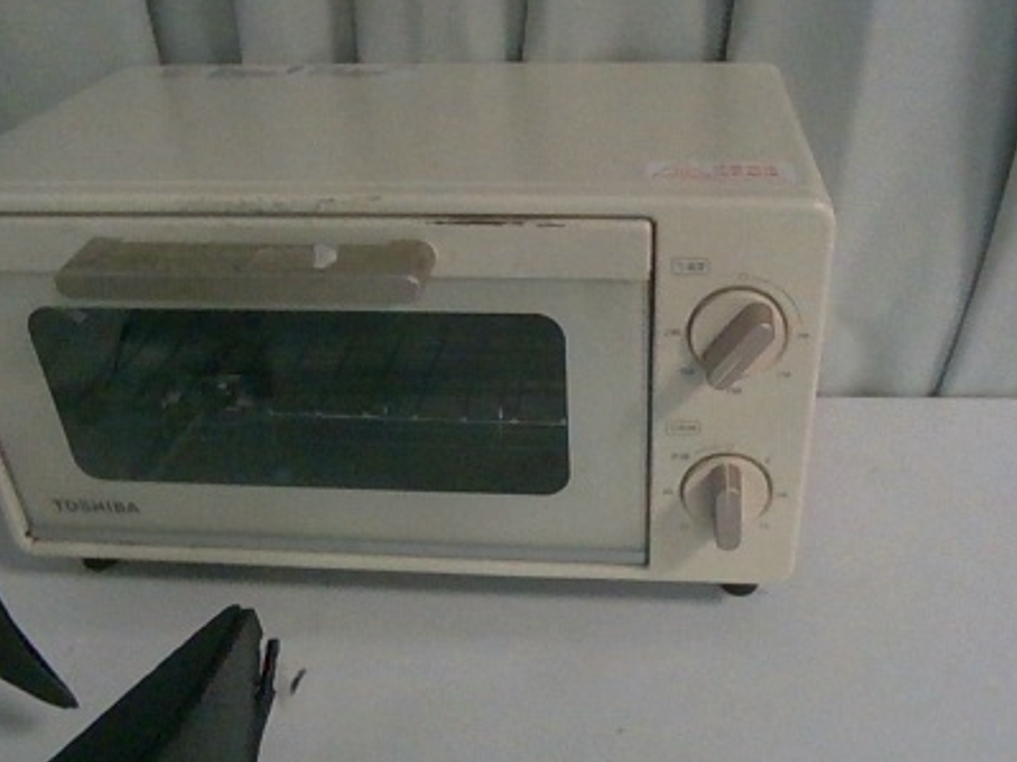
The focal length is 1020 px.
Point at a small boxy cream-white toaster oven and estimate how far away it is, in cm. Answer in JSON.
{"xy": [330, 304], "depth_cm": 36.1}
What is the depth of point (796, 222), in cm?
35.3
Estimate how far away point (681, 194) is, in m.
0.356
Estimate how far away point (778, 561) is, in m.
0.433
